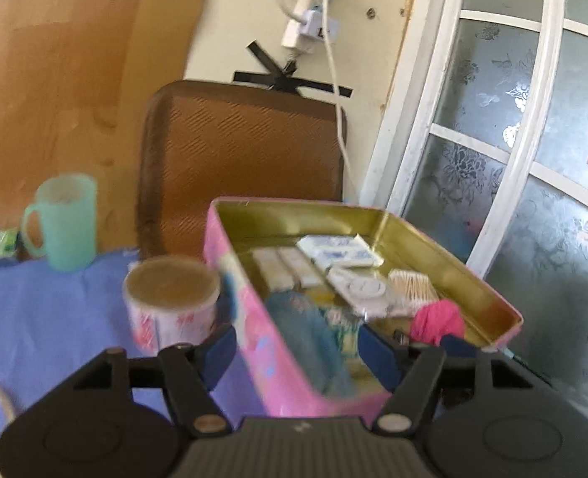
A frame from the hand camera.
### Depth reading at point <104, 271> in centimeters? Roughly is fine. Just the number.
33

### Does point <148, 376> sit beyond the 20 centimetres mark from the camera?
no

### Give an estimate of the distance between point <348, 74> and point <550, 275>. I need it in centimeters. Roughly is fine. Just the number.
51

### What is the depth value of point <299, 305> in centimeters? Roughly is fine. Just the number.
30

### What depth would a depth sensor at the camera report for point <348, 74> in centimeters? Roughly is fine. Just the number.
54

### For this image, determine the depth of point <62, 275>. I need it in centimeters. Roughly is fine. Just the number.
30

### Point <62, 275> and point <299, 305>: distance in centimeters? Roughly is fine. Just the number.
29

